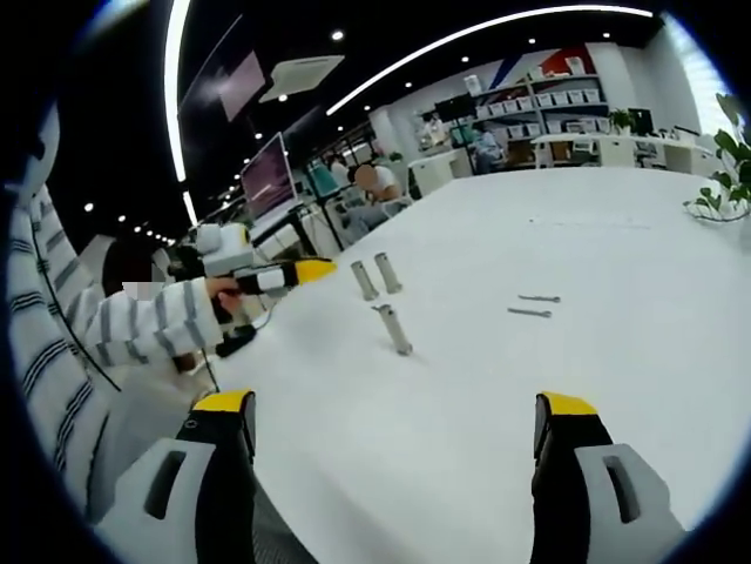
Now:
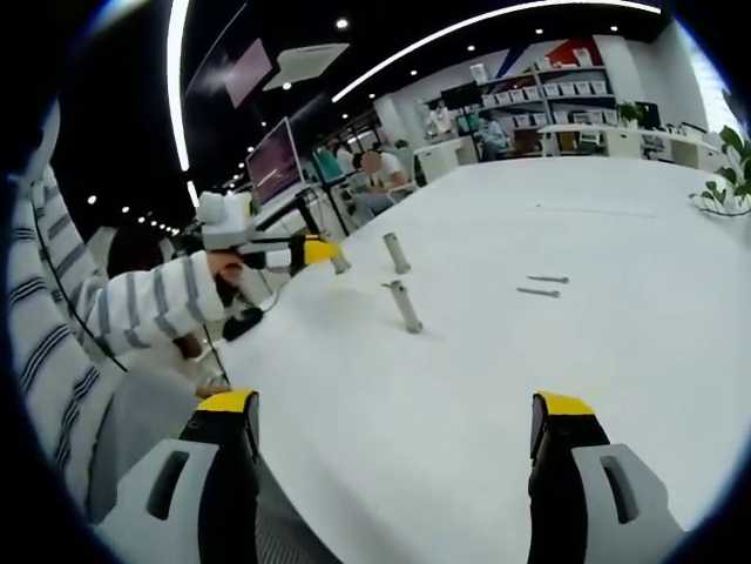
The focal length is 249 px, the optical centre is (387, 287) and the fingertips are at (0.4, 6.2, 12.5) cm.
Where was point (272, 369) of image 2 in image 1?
[266, 385]
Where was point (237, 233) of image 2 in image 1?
[233, 258]
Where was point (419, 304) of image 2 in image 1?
[409, 326]
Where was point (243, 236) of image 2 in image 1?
[239, 261]
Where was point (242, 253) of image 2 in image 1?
[237, 276]
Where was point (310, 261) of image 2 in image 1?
[302, 280]
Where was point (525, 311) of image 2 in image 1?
[516, 331]
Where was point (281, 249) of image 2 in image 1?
[273, 270]
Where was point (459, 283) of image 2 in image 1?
[449, 304]
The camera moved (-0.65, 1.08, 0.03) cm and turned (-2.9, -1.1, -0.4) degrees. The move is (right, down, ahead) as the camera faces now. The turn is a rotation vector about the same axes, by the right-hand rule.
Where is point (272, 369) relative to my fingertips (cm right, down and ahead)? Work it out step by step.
Match in image 1: (266, 385)
Lens distortion: too large to triangulate
Estimated depth ≈ 31.0 cm
Right of the camera ≈ -16.1 cm
Down from the camera ≈ 11.6 cm
From the fingertips = (right, down, depth) - fingertips = (-16.1, 11.6, 31.0) - (0.4, 6.2, 12.5) = (-16.5, 5.4, 18.5) cm
Is that point where the fingertips would close? no
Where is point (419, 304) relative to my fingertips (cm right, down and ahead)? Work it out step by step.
Match in image 1: (409, 326)
Lens distortion: small
With the camera's turn undone = (409, 326) rotated by (2.9, 1.1, 0.4) degrees = (413, 313)
Parallax in y = 313 - 304 = 9 px, too small to triangulate
Estimated depth ≈ 31.2 cm
Right of the camera = (x - centre x) × depth / focal length = (419 - 387) × 31.2 / 249 = 4.0 cm
Down from the camera = (y - centre y) × depth / focal length = (304 - 287) × 31.2 / 249 = 2.1 cm
From the fingertips = (right, down, depth) - fingertips = (4.0, 2.1, 31.2) - (0.4, 6.2, 12.5) = (3.6, -4.1, 18.7) cm
Is that point where the fingertips would close? no
